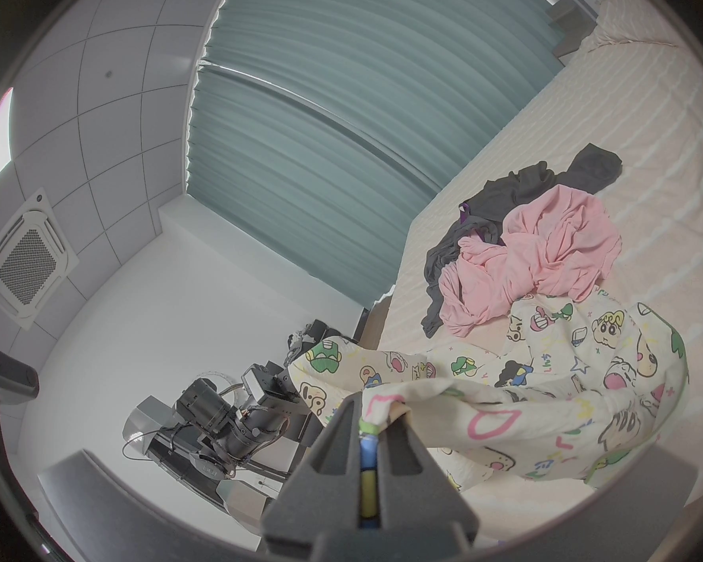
[request] How far is the surface at [342, 366] from where the picture was taken? I need it in centimeters. Tell me briefly.
[reply] 24.8 centimetres from the camera.
[request] How far is the surface at [519, 297] from where the picture was taken? I need it in centimeters. Tell me briefly.
[reply] 28.4 centimetres from the camera.
[request] How far is the surface at [401, 135] from where the picture was taken? I need it in centimeters. Tell me briefly.
[reply] 122.3 centimetres from the camera.
[request] How far is the surface at [471, 182] from where the picture was taken? I need it in centimeters. Tell me briefly.
[reply] 81.3 centimetres from the camera.
[request] How far is the surface at [225, 305] from where the picture was taken? I need it in centimeters. Tell me briefly.
[reply] 211.7 centimetres from the camera.
[request] How far is the surface at [320, 395] from where the picture was taken? I need it in centimeters. Tell me briefly.
[reply] 21.2 centimetres from the camera.
[request] Checking: how far is the surface at [182, 215] from my camera right now? I need it in centimeters. Tell me briefly.
[reply] It's 199.9 centimetres away.
